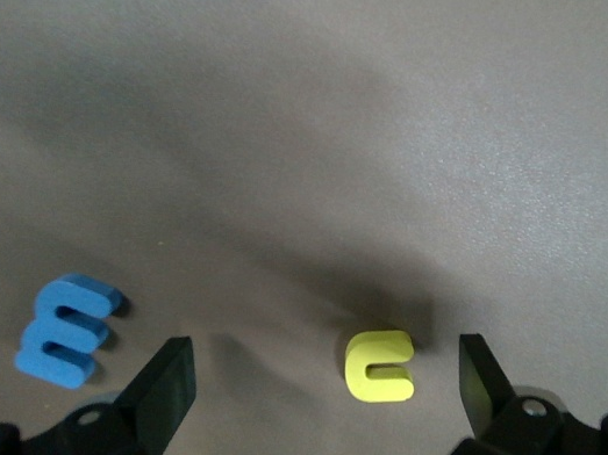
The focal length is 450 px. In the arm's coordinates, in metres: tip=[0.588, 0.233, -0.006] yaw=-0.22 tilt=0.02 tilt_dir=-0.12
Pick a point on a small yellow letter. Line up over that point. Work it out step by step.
Small yellow letter: pixel (358, 368)
Spot straight below the gripper: (327, 341)
Gap right in the picture ~ 0.011 m
Gap up in the picture ~ -0.007 m
Picture right, in the arm's axes = (cos(yaw), sin(yaw)) = (cos(-0.22), sin(-0.22)) = (0.976, -0.218)
Picture up, in the arm's axes = (-sin(yaw), cos(yaw)) = (0.218, 0.976)
Move = gap right * picture right + gap up * picture up = 0.011 * (0.976, -0.218) + (-0.007) * (0.218, 0.976) = (0.009, -0.009) m
Goal = tip + move = (0.588, 0.233) + (0.009, -0.009) = (0.597, 0.224) m
Length of the move = sqrt(0.009**2 + (-0.009)**2) = 0.013 m
Lined up before moving (within 0.02 m)? 0.013 < 0.02, so yes
